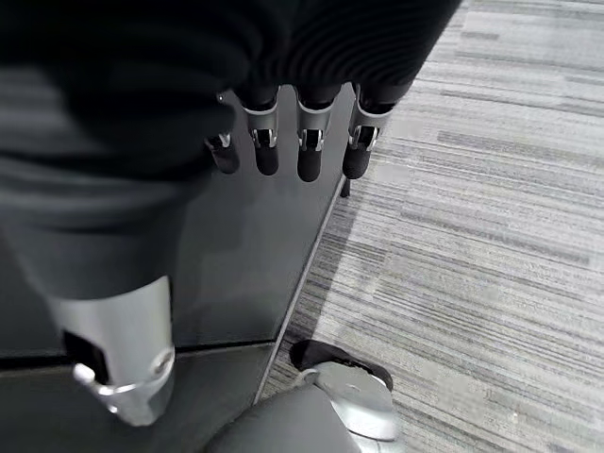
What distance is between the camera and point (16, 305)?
114 mm

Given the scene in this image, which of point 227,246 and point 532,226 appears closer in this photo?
point 227,246

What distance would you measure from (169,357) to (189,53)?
78 mm

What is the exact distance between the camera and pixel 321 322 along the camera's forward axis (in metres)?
0.61

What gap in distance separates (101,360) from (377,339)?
567mm

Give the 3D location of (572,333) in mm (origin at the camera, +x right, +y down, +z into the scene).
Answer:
(486, 158, 505)

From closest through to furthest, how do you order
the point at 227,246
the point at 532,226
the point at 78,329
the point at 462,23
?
the point at 78,329, the point at 227,246, the point at 532,226, the point at 462,23

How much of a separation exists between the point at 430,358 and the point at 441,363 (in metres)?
0.02

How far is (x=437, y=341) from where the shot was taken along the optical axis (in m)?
0.55

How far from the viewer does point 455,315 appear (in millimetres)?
554

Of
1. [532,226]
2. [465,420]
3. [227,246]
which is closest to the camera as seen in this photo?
[227,246]

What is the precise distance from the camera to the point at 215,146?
13.4cm

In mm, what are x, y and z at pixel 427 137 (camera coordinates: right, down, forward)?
(318, -236, 682)

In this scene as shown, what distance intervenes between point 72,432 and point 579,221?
0.78m

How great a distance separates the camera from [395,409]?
52.9 cm

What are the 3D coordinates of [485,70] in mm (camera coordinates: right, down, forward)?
(466, -402, 702)

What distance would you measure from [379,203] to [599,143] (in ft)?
1.46

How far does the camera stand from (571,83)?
64.6 cm

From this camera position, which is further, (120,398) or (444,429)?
(444,429)

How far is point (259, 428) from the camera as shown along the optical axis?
145 millimetres

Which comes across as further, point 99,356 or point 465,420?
point 465,420

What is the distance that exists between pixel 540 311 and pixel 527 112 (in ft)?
1.41

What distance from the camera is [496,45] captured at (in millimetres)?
716
